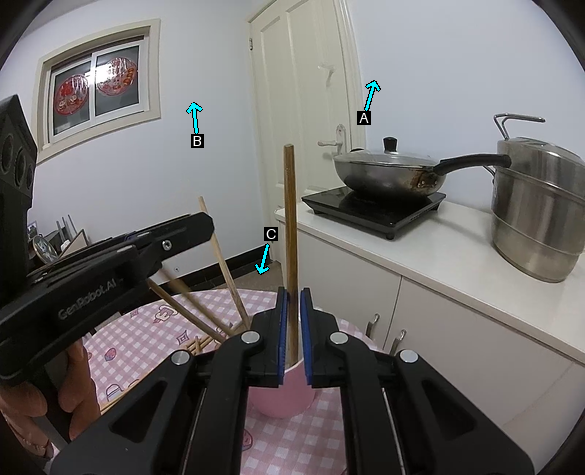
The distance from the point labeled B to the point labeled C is 1.350 metres.
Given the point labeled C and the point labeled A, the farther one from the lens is the point labeled C.
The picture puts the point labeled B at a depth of 1.236 metres.
